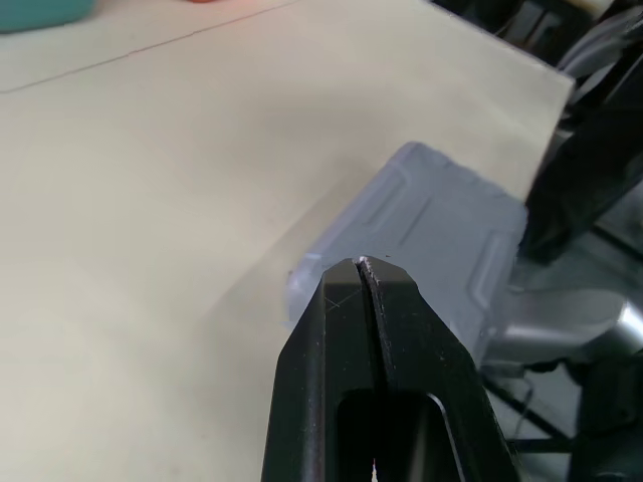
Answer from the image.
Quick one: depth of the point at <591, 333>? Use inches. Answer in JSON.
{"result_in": 17.2}
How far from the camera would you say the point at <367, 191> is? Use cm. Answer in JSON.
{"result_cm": 27.3}
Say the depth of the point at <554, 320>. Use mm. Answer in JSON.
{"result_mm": 464}
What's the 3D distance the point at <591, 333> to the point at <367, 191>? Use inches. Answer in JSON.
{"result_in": 13.7}
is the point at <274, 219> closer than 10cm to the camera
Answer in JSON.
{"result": false}
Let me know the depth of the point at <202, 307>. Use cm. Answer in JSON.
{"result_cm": 22.8}
